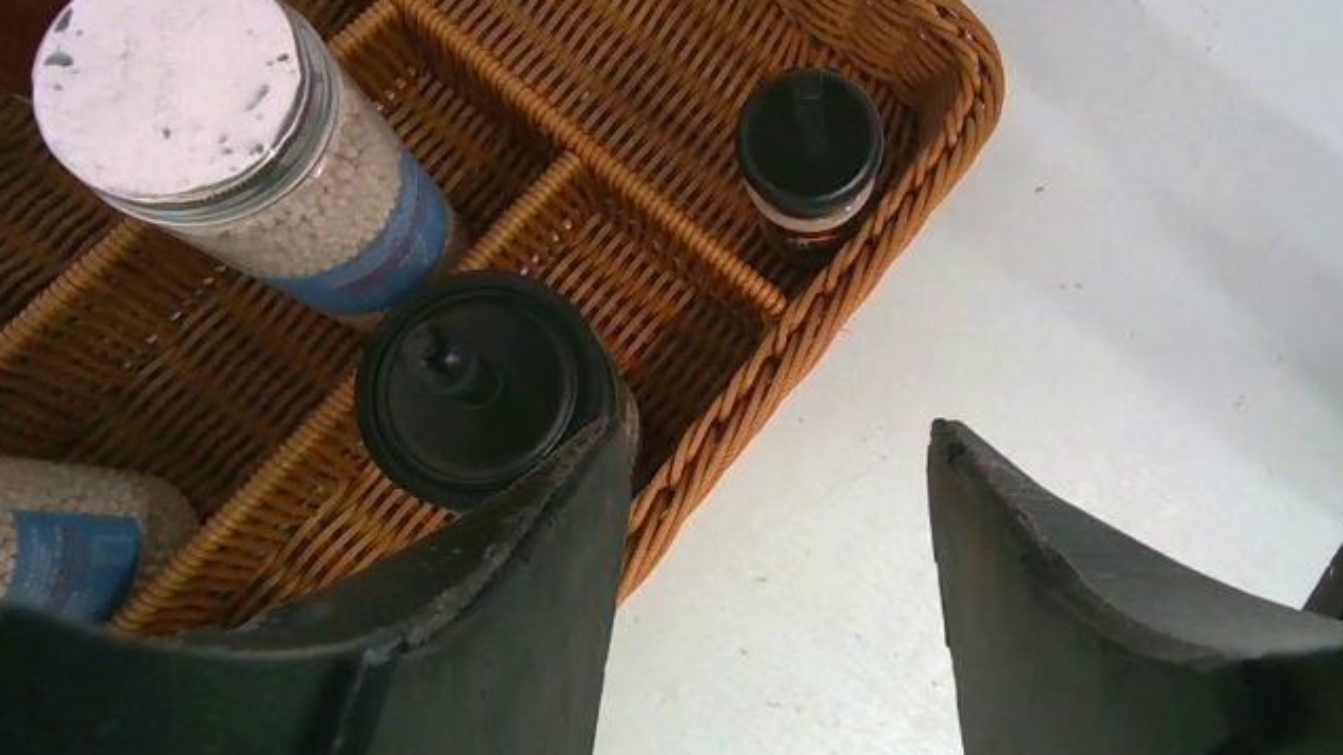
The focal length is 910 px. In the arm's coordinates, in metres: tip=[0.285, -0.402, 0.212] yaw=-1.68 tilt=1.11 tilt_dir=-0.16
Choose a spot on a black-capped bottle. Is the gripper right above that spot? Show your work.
Black-capped bottle: pixel (462, 386)
Spot straight below the gripper: (731, 493)
Offset right in the picture ≈ -0.063 m
Offset up in the picture ≈ 0.016 m
Picture right, in the arm's axes = (cos(yaw), sin(yaw)) = (cos(-1.68), sin(-1.68)) = (-0.109, -0.994)
Picture up, in the arm's axes = (-sin(yaw), cos(yaw)) = (0.994, -0.109)
Move = offset right * picture right + offset up * picture up = -0.063 * (-0.109, -0.994) + 0.016 * (0.994, -0.109) = (0.023, 0.061) m
Goal = tip + move = (0.285, -0.402) + (0.023, 0.061) = (0.308, -0.341) m
Length of the move = sqrt(0.023^2 + 0.061^2) = 0.065 m
Lined up (within 0.02 m)? 0.065 >= 0.02, so no
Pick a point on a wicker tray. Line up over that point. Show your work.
Wicker tray: pixel (964, 43)
Spot straight below the gripper: (731, 493)
Offset right in the picture ≈ 0.077 m
Offset up in the picture ≈ 0.150 m
Picture right, in the arm's axes = (cos(yaw), sin(yaw)) = (cos(-1.68), sin(-1.68)) = (-0.109, -0.994)
Picture up, in the arm's axes = (-sin(yaw), cos(yaw)) = (0.994, -0.109)
Move = offset right * picture right + offset up * picture up = 0.077 * (-0.109, -0.994) + 0.150 * (0.994, -0.109) = (0.141, -0.093) m
Goal = tip + move = (0.285, -0.402) + (0.141, -0.093) = (0.426, -0.495) m
Length of the move = sqrt(0.141^2 + (-0.093)^2) = 0.169 m
Lined up before moving (within 0.02 m)? 0.169 >= 0.02, so no
